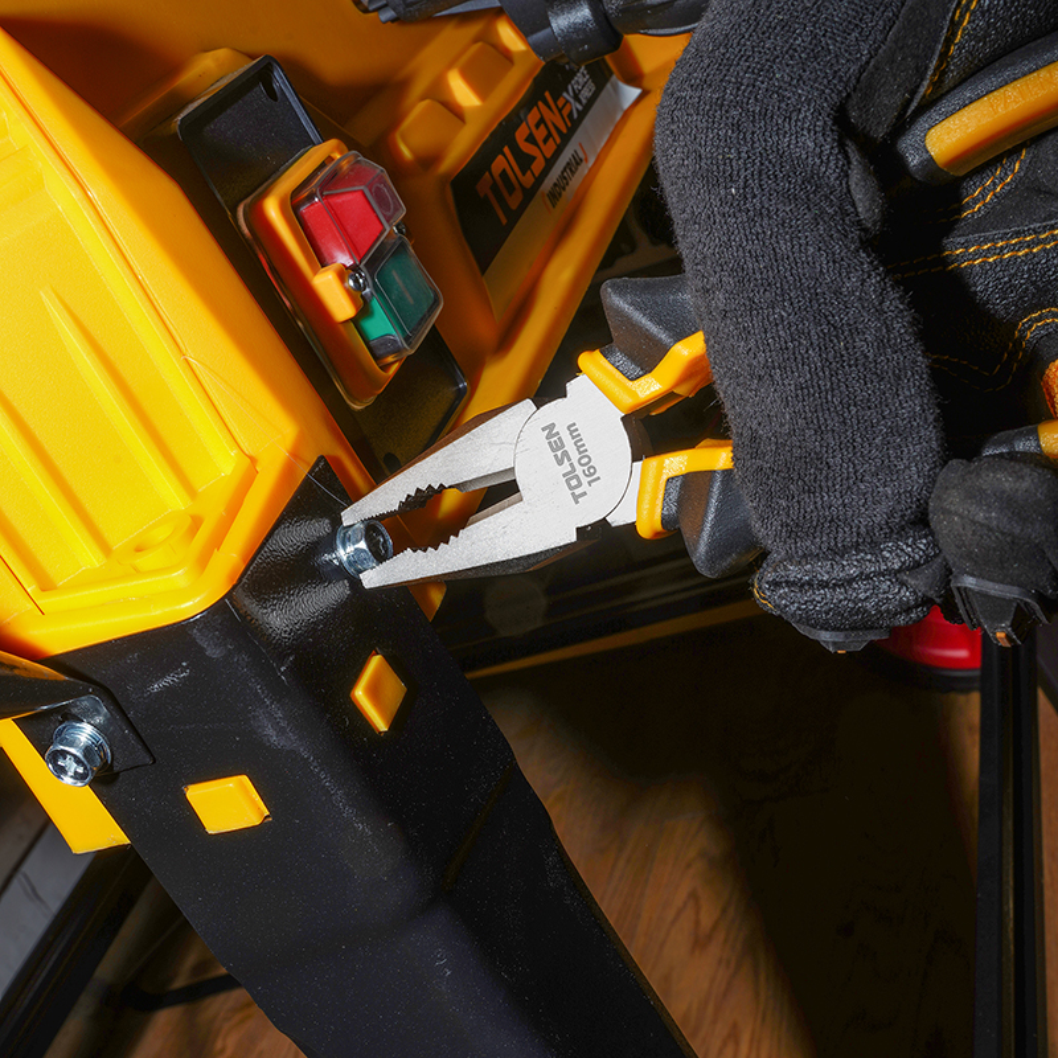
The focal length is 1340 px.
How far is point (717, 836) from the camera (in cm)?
56.6
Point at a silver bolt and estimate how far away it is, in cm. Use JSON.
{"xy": [77, 753], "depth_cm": 28.7}
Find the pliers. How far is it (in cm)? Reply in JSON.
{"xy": [573, 459], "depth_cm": 30.2}
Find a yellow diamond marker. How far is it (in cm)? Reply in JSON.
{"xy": [226, 804], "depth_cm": 29.2}
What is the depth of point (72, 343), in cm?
28.2
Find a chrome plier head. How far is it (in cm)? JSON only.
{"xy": [546, 479], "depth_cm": 30.5}
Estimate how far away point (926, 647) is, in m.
0.599
